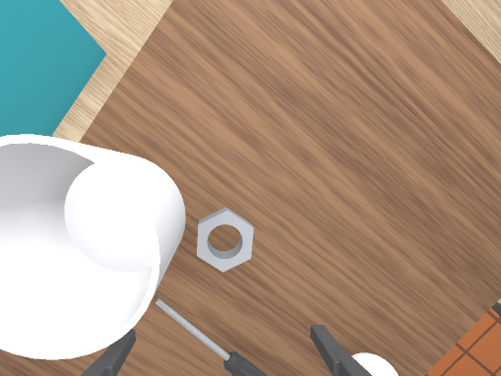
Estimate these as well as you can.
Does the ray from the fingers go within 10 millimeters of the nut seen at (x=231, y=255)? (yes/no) no
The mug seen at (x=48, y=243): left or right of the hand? left
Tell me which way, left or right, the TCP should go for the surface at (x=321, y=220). right
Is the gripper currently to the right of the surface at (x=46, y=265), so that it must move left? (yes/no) yes
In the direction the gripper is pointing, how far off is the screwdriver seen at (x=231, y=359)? 74 millimeters
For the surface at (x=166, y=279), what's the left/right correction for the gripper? 44 millimeters to the left
